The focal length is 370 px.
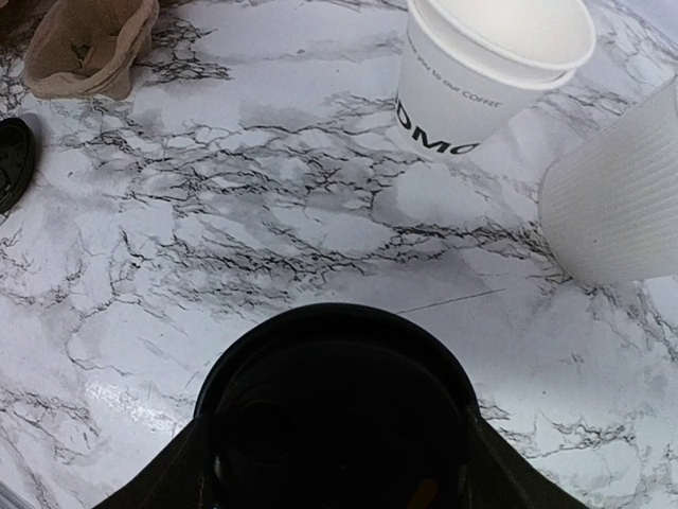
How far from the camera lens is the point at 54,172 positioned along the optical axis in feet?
0.74

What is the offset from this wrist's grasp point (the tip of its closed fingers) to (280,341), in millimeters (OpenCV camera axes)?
(-15, -27, 4)

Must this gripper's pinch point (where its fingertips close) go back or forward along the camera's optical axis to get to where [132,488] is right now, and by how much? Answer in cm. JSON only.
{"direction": "back", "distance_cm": 3.7}

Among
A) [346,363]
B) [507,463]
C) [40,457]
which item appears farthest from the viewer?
[40,457]

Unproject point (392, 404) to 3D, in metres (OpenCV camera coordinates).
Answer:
(0.016, 0.039, 0.086)

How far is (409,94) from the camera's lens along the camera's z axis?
0.614 ft

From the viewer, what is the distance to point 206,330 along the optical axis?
21.1 cm

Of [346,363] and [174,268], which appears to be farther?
[174,268]

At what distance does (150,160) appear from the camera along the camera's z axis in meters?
0.23

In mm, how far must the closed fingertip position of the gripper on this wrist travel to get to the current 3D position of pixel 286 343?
30

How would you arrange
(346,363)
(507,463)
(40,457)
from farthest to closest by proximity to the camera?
(40,457) → (346,363) → (507,463)

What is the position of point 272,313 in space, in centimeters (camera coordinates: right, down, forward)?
(-3.4, 3.7, 21.4)

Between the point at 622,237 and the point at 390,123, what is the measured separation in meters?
0.17

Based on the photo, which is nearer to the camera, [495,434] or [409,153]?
[495,434]

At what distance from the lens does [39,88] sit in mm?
180

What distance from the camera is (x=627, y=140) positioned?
0.14 metres

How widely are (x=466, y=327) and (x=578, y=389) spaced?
0.11m

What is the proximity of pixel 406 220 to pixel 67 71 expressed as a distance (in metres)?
0.29

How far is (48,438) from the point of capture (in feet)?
0.63

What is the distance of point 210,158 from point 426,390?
20.3 cm

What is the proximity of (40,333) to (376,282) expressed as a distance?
245 mm

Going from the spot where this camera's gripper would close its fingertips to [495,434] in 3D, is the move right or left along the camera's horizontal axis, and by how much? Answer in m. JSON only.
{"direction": "right", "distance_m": 0.040}

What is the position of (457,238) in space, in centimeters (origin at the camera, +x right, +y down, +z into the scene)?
(8.2, -0.9, 22.5)

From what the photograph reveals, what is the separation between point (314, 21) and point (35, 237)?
10.91 inches

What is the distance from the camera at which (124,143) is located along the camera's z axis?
9.12 inches

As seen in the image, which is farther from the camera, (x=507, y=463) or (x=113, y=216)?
(x=113, y=216)

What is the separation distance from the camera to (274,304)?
0.21m
